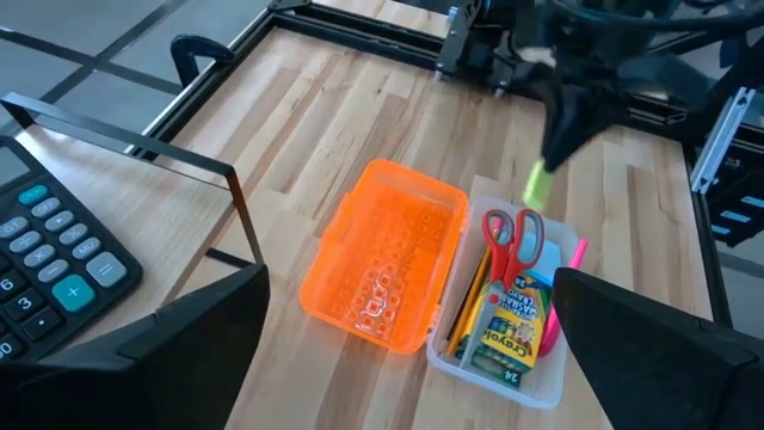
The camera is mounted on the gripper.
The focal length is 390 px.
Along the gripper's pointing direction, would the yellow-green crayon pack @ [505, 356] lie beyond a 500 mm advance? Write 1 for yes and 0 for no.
0

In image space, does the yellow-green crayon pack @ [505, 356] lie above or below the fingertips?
below

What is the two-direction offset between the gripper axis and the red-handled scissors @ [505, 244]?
right: 124 mm / down: 119 mm

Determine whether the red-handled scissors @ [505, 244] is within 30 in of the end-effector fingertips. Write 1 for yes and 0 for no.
1

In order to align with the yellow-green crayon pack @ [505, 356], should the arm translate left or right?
right

